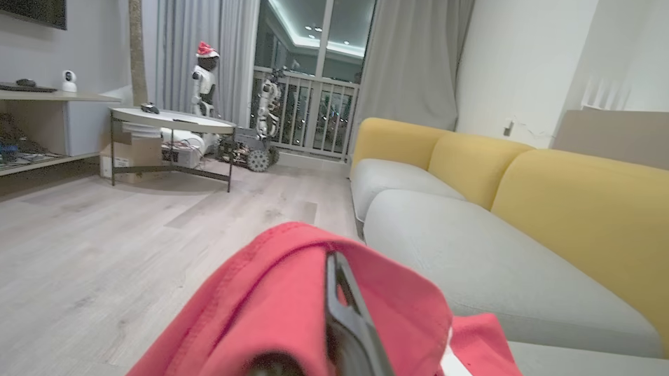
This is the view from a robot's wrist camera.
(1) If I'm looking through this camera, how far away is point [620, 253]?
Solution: 0.99 meters
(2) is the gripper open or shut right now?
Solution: it looks closed on the cloth, though the fabric hides part of it.
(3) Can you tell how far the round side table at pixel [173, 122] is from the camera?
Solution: 2.20 meters
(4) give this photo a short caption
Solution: red cloth in a living room
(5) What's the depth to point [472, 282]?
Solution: 0.80 meters
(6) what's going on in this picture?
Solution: a gripper is holding some red fabric in a living room with a yellow and grey sofa, a low table and a couple of robots near the balcony door.
